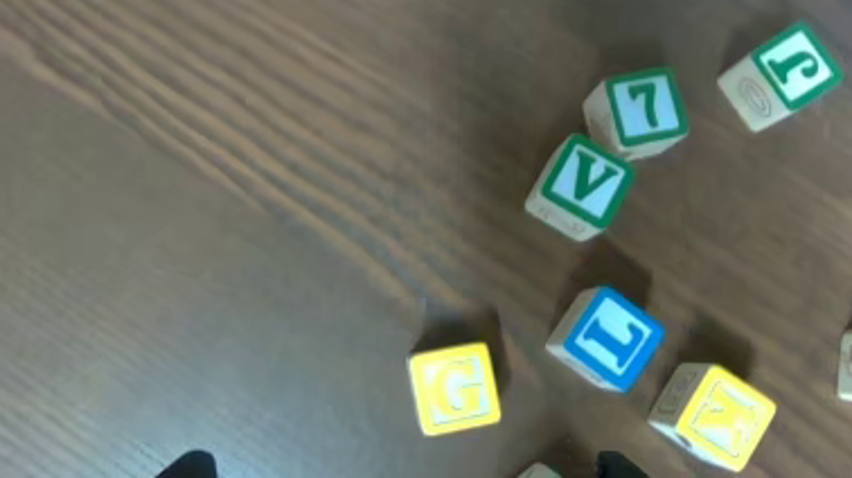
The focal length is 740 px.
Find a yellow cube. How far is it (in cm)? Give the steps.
Pixel: (451, 373)
Edges: (446, 348), (463, 430)
Size in the image = sqrt((463 - 446)^2 + (430 - 348)^2) = 84 px
True size ≈ 3.1 cm
Distance = focal length * true size / size in the image = 740 * 3.1 / 84 = 27.3 cm
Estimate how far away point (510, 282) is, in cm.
31.3
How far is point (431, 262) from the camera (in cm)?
31.3
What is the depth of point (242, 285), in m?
0.309
